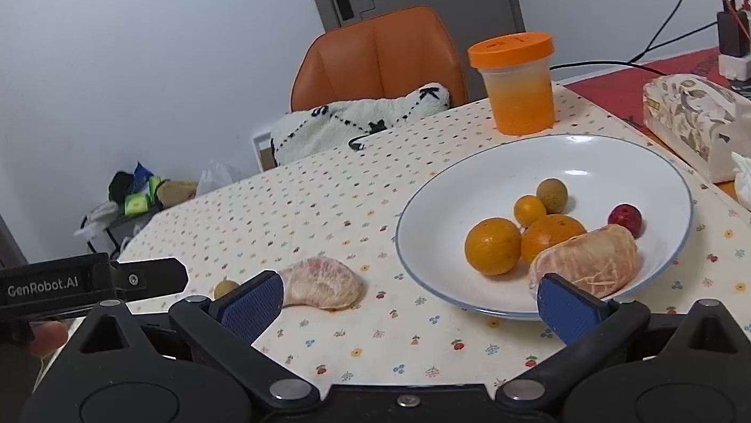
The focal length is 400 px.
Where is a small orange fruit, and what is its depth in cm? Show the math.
Location: (493, 244)
Edges: (492, 218), (492, 275)
Size in the image = 275 - 218 = 57 px
True size ≈ 3.6 cm
Distance from the camera = focal length · true size / size in the image = 400 · 3.6 / 57 = 25.3 cm
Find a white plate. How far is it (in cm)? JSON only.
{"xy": [602, 172], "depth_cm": 29.1}
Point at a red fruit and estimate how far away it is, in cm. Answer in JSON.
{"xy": [626, 215], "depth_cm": 23.1}
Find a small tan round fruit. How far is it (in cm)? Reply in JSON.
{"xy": [552, 191], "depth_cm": 28.1}
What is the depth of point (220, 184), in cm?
155.6
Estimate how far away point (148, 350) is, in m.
0.058
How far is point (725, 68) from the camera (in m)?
0.425
